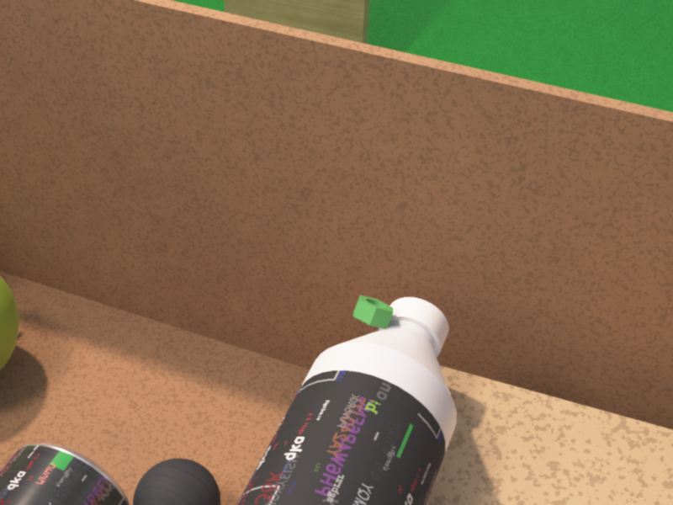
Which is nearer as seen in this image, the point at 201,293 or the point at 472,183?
the point at 472,183

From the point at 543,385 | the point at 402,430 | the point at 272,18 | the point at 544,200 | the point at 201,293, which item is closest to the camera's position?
the point at 402,430

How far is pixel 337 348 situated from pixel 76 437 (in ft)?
0.655

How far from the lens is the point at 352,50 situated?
0.431 metres

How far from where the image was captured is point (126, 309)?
60.7 cm

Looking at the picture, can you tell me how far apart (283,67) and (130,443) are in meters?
0.225

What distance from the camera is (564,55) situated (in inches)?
95.93

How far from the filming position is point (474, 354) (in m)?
0.518

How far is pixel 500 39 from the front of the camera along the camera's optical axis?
2487mm

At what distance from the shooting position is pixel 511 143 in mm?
430

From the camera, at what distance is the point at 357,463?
35.9cm

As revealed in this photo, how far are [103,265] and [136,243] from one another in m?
0.037

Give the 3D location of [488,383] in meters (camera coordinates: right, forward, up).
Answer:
(0.074, 0.475, -0.064)

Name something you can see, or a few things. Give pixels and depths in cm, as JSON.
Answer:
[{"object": "nut", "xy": [373, 311], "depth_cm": 42.7}]

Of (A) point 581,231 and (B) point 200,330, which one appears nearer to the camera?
(A) point 581,231

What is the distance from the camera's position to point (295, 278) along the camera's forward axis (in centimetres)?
53.3

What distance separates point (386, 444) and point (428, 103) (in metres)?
0.155

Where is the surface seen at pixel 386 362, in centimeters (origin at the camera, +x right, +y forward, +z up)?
(2.0, 39.4, -4.4)
